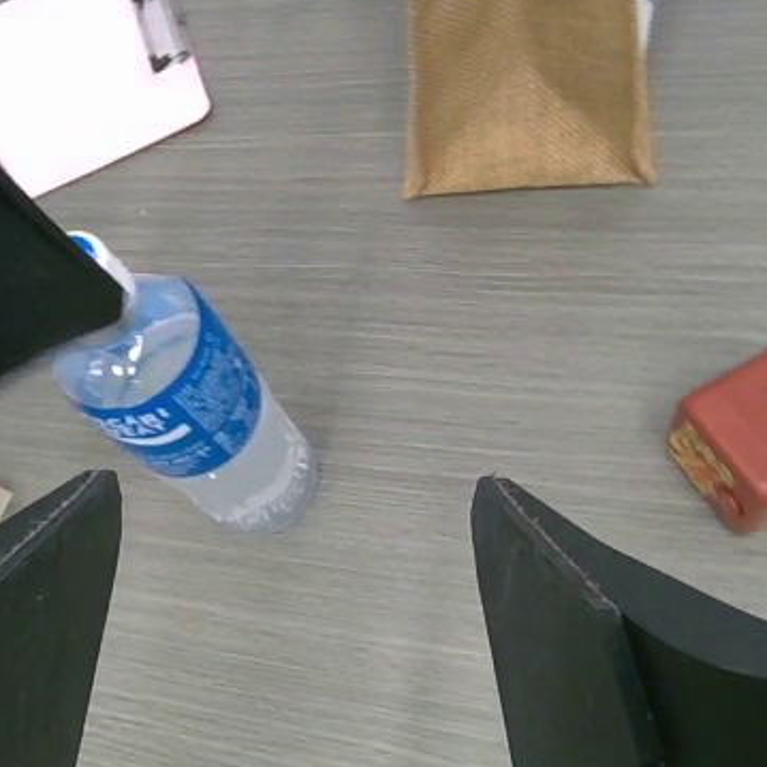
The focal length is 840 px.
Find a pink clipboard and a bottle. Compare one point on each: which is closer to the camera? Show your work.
Pink clipboard: at (75, 75), depth: about 61.2 cm
Bottle: at (165, 379), depth: about 28.9 cm
Compare the depths: 28.9 < 61.2
Closer: bottle
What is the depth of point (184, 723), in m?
0.400
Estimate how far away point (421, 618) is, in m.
0.393
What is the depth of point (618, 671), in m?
0.079
